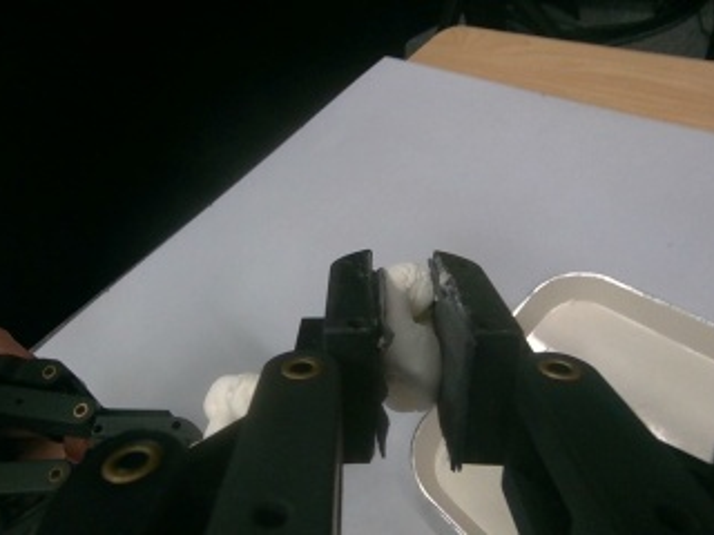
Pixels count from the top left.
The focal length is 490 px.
which one is more distant point column 396, row 170 or point column 193, row 134
a: point column 193, row 134 b: point column 396, row 170
Answer: a
Tell me how far into the scene point column 110, row 384 sits, measured from the camera.
a: 21.3 cm b: 67.0 cm c: 37.8 cm d: 12.0 cm
Answer: c
Point column 574, row 409 or point column 139, row 273, farther from camera?
a: point column 139, row 273 b: point column 574, row 409
Answer: a
Measure how far point column 139, row 273 and point column 193, row 134 are from each other.
a: 26.2 cm b: 11.9 cm
Answer: a
Point column 503, row 279 — depth?
a: 58.6 cm b: 30.6 cm
Answer: b
If I drew a straight line from point column 110, row 384 to point column 574, row 409, how long would it be?
a: 39.2 cm b: 8.5 cm c: 84.1 cm d: 18.2 cm
Answer: a
Not the pixel distance, the real one: how far is point column 396, row 170 from point column 570, row 279?
a: 37.1 cm b: 18.5 cm
Answer: b
